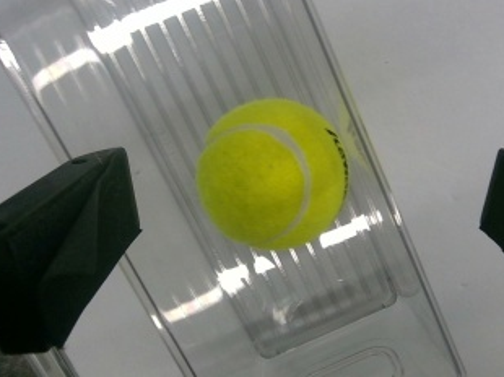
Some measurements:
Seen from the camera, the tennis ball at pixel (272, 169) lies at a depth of one hundred thirty-one millimetres.
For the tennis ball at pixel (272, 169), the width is sixty-two millimetres.
